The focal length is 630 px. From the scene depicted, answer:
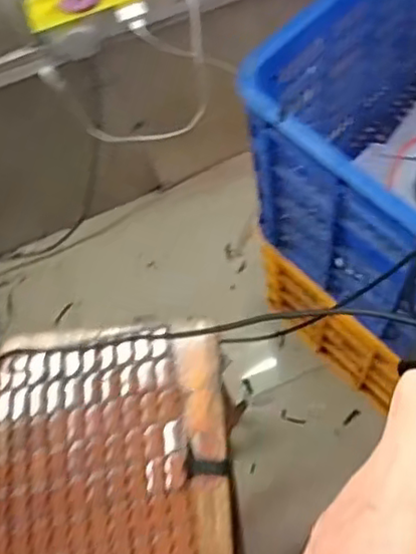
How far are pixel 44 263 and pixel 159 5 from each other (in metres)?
0.665

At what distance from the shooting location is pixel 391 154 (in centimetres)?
96.9

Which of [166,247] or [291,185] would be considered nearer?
[291,185]

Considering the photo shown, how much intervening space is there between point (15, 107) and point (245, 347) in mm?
634

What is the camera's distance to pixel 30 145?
122.6cm

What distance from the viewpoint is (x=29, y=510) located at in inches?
26.15

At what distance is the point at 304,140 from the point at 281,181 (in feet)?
0.496

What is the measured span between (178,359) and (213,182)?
72.0 centimetres

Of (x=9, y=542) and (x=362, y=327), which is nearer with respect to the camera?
(x=9, y=542)

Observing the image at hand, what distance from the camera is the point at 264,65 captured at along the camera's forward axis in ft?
2.047

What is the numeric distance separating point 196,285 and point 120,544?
0.750 meters

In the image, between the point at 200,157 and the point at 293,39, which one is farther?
the point at 200,157

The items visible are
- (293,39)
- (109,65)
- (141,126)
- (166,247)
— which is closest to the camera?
(293,39)

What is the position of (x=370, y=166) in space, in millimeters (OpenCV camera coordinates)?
(257, -178, 969)

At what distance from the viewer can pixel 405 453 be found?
304 millimetres

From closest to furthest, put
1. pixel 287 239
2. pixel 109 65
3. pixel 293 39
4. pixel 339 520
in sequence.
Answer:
pixel 339 520
pixel 293 39
pixel 287 239
pixel 109 65

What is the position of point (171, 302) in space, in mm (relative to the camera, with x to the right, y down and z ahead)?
(-73, 42, 1360)

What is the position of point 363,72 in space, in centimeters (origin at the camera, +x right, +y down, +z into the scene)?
(22.0, -29.0, 84.4)

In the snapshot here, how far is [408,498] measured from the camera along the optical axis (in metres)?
0.290

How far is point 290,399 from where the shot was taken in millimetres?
1245

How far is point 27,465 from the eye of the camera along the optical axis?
2.225 feet

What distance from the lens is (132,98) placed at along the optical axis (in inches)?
45.48

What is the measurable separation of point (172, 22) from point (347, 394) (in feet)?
2.444
